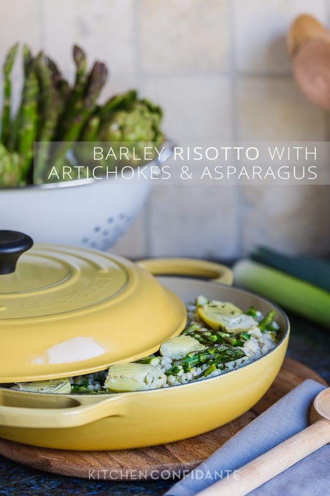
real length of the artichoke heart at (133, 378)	0.047m
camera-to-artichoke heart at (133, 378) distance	0.718m
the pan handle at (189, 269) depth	1.024m
